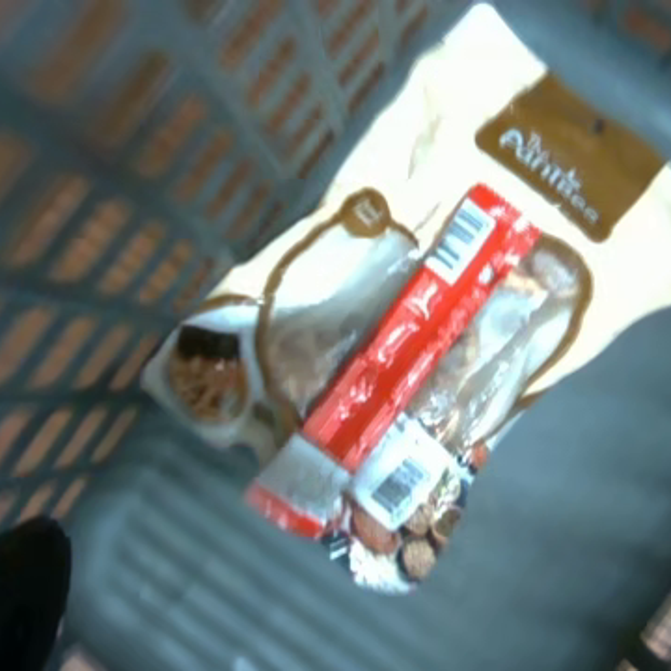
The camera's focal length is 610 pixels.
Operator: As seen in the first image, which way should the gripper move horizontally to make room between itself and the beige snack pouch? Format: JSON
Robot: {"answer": "left"}
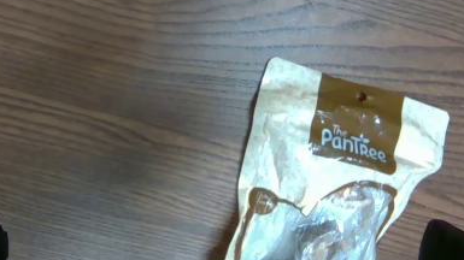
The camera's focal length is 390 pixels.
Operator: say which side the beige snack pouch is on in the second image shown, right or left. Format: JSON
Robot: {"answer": "right"}
